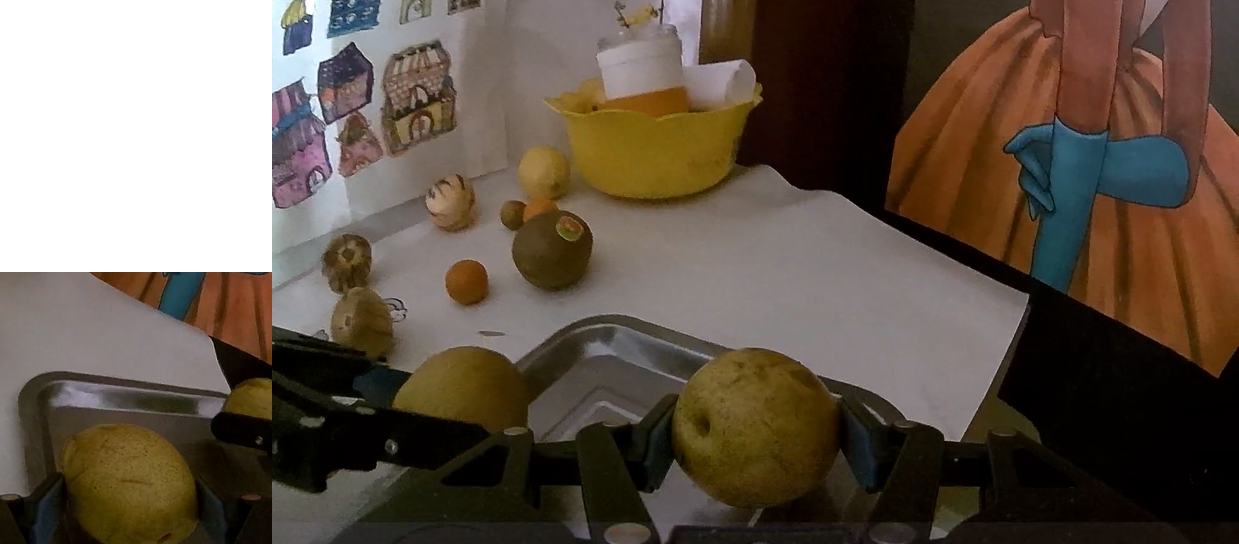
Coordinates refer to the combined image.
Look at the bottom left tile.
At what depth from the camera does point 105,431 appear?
145 mm

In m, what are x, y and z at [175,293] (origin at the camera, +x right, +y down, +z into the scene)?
(0.083, -0.237, 0.717)

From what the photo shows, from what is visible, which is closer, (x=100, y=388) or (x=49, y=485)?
(x=49, y=485)

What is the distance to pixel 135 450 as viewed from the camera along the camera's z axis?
13.6 centimetres

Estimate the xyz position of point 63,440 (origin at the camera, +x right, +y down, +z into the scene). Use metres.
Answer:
(-0.044, 0.020, 0.215)

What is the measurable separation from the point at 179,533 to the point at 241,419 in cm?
9.4

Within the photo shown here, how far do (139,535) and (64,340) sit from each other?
0.22m

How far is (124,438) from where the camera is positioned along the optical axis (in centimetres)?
14.2

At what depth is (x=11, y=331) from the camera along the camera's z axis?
0.921 feet

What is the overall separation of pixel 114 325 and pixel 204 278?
1.314 feet

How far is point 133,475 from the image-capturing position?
0.13 m

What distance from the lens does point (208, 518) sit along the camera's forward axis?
0.405ft

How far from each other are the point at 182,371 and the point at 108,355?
0.285 ft

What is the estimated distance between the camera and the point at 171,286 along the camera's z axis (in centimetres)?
70.7

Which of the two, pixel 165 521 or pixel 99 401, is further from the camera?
pixel 99 401

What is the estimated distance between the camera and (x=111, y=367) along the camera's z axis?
0.31 meters

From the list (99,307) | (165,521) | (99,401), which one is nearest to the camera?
(165,521)
